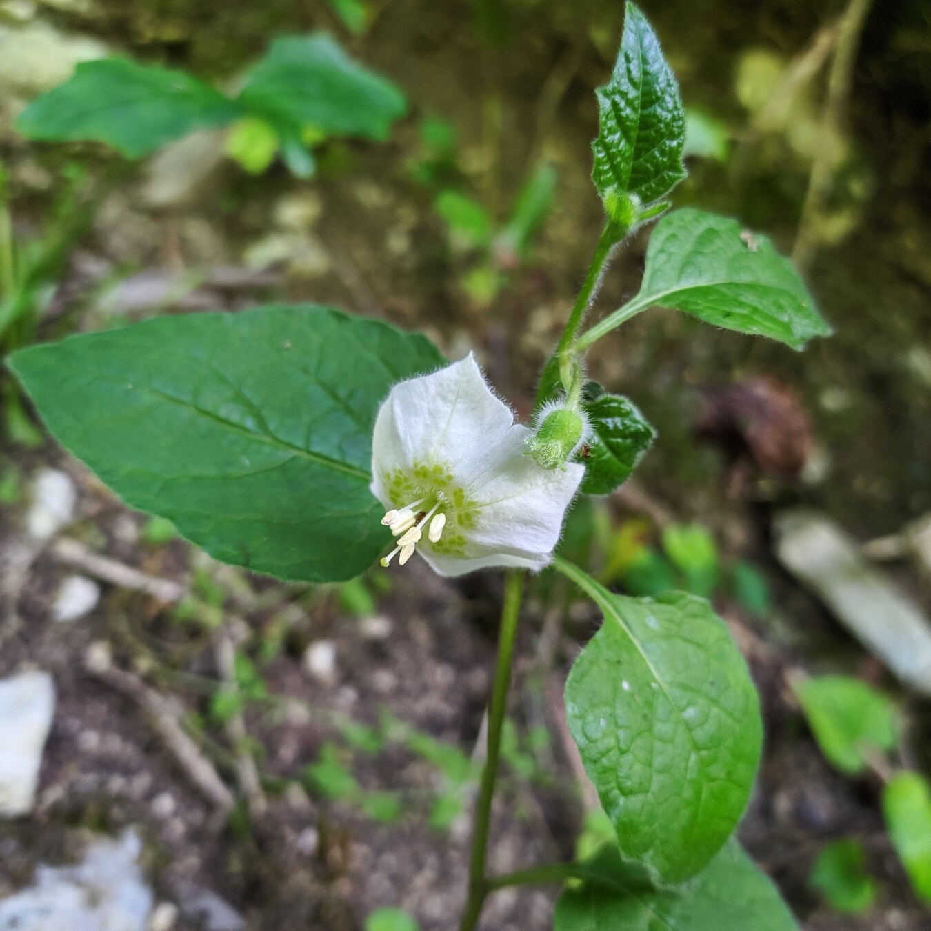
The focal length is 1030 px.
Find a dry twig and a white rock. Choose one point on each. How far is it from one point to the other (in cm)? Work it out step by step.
Dry twig: pixel (163, 726), depth ≈ 20.9 cm
White rock: pixel (50, 504), depth ≈ 22.8 cm
Gap across the image ≈ 5.4 cm
Depth gap = 22.8 − 20.9 = 1.9 cm
Distance = √(gap across the image² + depth gap²) = √(5.4² + 1.9²) = 5.7 cm
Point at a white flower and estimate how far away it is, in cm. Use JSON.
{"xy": [465, 476], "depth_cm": 13.6}
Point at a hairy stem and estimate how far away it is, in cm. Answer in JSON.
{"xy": [585, 302], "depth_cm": 13.5}
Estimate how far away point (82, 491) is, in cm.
23.4
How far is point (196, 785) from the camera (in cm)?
20.5
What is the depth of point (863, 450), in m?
0.324
